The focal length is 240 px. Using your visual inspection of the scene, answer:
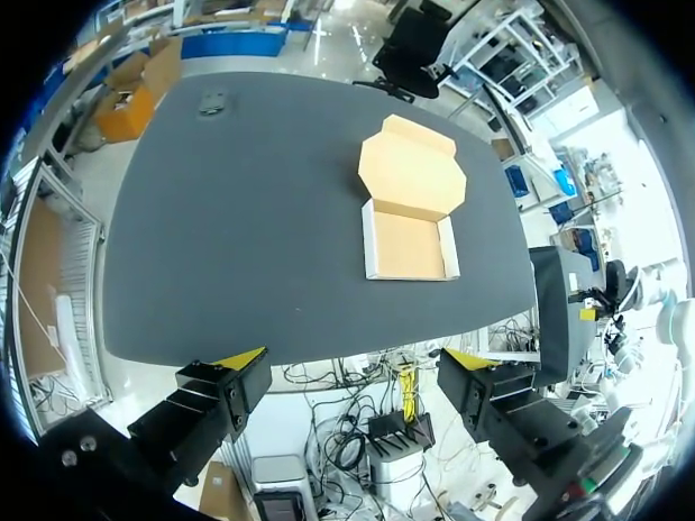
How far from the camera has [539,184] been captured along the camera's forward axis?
2.58 meters

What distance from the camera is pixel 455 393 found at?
0.08 metres

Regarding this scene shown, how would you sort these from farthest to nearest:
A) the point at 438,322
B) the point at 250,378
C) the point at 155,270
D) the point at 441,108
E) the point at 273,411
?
the point at 441,108
the point at 273,411
the point at 438,322
the point at 155,270
the point at 250,378

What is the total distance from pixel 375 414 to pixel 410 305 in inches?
34.85

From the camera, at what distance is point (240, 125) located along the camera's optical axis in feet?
1.34

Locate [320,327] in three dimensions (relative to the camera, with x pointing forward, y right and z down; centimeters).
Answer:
(37.1, -4.4, 10.8)

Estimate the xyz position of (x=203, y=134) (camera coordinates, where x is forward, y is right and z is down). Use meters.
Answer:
(0.374, -0.299, -0.266)

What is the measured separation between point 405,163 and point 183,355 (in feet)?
1.71

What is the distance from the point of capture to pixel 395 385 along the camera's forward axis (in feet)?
3.60

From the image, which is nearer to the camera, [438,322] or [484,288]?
[438,322]

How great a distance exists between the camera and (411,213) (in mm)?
481

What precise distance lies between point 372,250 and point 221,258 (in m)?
0.25

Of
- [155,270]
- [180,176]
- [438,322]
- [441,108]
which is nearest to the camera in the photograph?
[155,270]

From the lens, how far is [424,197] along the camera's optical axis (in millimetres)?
461

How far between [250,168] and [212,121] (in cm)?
17.2

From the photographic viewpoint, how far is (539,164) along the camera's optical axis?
1.13m

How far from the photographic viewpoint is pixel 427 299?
0.46 m

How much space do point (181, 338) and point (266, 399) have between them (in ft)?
2.47

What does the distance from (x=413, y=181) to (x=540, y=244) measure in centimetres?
290.7

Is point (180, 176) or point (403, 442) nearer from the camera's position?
point (180, 176)

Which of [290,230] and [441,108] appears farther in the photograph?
[441,108]

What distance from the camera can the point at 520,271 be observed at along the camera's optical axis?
0.64 metres

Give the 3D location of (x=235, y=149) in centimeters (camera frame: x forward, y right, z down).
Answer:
(39.2, -22.1, -21.9)
